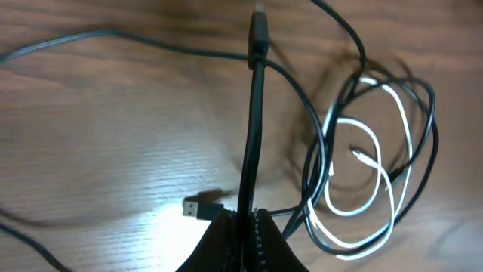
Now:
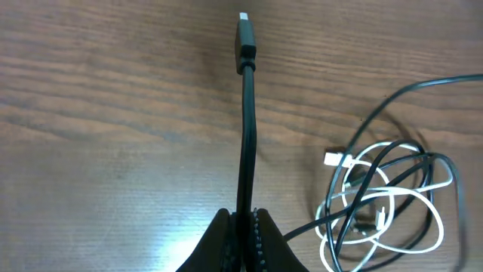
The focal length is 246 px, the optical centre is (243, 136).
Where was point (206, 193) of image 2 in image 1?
[131, 148]
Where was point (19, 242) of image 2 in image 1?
out of view
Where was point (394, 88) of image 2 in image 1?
out of view
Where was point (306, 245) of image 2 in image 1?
[267, 195]
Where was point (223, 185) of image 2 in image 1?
[152, 136]
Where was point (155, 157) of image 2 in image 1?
[51, 108]
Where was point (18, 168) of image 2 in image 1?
out of view
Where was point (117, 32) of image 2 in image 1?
out of view
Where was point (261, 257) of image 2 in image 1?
on the gripper
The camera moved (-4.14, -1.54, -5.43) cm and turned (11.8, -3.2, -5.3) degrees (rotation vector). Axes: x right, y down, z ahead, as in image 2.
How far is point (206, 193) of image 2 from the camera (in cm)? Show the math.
Same point in image 1: (131, 148)
Lens distortion: small
Without the rotation = (131, 148) rotated by (-11.8, 3.2, 5.3) degrees = (141, 189)
Disparity in x = 141 − 206 = -65 px
Pixels from centre = 141 − 243 = -102 px
Depth = (focal length × move right − pixels from centre × move ahead) ÷ disparity = (246 × (-4.14) − (-102) × (-5.43)) ÷ (-65) = (-1018.44 − 553.86) ÷ (-65) = -1572.3 ÷ (-65) = 24.2 cm
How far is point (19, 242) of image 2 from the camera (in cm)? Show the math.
Same point in image 1: out of view, so can't triangulate
Depth by eye ≈ 21.3 cm
